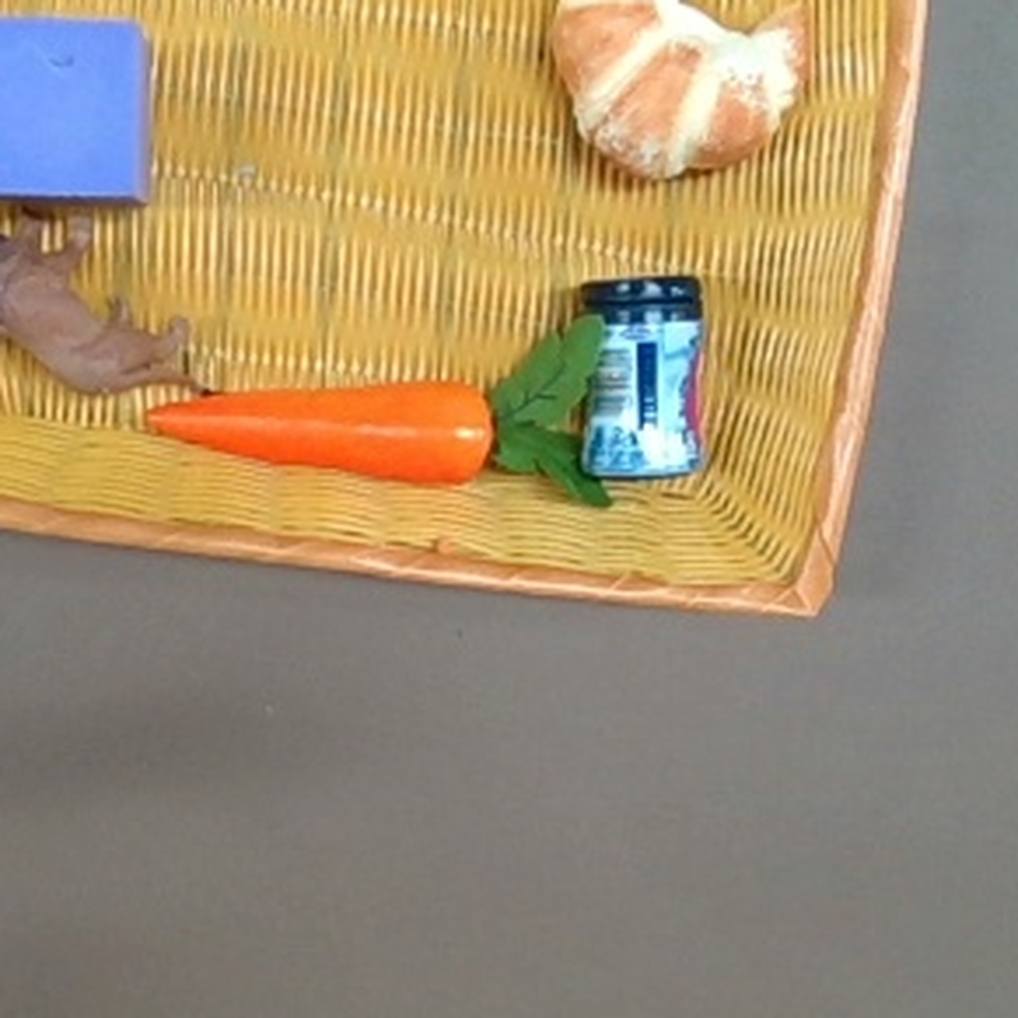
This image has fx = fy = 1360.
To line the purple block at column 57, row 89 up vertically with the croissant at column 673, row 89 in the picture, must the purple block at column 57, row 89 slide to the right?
Yes
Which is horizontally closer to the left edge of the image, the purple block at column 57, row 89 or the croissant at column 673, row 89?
The purple block
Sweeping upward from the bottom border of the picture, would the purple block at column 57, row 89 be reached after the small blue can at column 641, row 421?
Yes
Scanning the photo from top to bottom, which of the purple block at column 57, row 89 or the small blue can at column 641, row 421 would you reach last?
The small blue can
